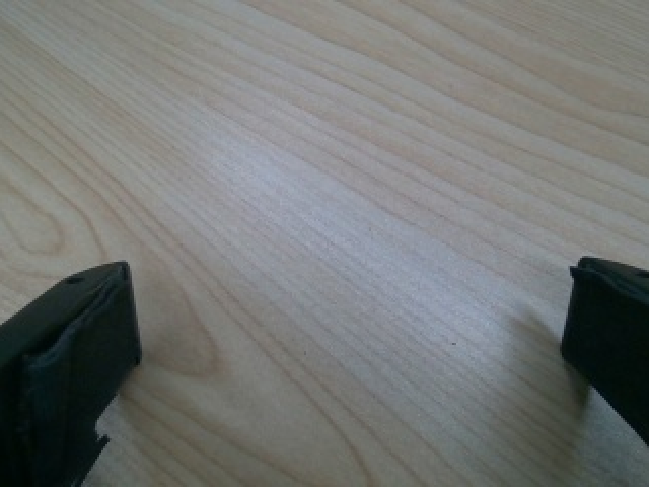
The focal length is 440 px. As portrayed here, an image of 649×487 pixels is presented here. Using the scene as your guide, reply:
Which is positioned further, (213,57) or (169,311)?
(213,57)

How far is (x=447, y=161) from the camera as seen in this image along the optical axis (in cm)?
12.0

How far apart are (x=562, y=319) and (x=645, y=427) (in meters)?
0.035

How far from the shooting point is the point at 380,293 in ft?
0.339

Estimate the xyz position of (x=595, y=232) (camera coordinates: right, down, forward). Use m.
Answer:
(0.068, -0.003, 0.112)

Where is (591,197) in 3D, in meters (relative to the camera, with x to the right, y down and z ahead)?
(0.069, -0.012, 0.116)

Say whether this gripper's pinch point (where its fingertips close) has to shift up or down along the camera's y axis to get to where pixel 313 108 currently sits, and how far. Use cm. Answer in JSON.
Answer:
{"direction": "up", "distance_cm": 4.6}

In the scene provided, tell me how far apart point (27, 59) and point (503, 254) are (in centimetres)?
15.2

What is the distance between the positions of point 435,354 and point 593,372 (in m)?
0.030

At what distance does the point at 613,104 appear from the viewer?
13.1 cm

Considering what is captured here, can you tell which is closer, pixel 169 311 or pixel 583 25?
pixel 169 311

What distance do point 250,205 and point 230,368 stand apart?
41 millimetres

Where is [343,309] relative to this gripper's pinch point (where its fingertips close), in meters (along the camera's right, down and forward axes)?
(-0.001, 0.009, -0.011)

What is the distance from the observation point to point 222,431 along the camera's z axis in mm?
89

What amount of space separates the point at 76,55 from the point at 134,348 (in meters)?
0.101

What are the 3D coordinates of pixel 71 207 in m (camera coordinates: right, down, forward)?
(-0.065, -0.009, 0.111)

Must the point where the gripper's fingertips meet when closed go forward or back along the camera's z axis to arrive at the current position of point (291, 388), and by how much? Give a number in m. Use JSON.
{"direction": "back", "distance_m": 0.019}

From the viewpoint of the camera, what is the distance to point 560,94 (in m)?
0.132

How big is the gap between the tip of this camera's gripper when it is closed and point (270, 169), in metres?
0.033

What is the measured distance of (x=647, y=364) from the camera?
6.8 centimetres

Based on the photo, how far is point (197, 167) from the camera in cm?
11.8

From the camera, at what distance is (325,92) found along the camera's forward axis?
0.429 feet

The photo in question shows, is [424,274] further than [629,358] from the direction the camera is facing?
Yes

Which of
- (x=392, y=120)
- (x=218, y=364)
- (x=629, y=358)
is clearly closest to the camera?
(x=629, y=358)

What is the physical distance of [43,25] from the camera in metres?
0.142

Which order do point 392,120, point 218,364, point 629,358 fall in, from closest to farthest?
point 629,358, point 218,364, point 392,120

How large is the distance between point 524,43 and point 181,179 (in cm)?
11.5
